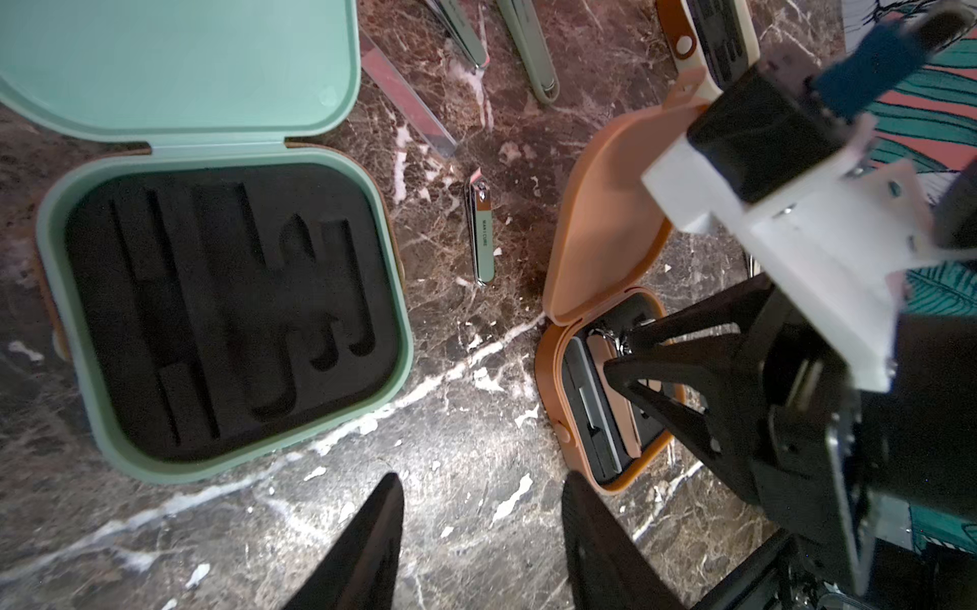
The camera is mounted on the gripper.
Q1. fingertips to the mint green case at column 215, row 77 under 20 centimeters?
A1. Yes.

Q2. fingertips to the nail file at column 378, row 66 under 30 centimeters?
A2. Yes.

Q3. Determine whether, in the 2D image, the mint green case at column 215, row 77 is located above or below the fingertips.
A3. Above.

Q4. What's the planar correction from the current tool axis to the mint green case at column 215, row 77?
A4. Left by 9.2 centimeters / up by 9.8 centimeters.

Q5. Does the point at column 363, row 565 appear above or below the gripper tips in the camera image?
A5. Below.

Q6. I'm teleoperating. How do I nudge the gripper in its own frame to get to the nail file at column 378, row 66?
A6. Left by 5.2 centimeters / up by 10.7 centimeters / forward by 14.3 centimeters.

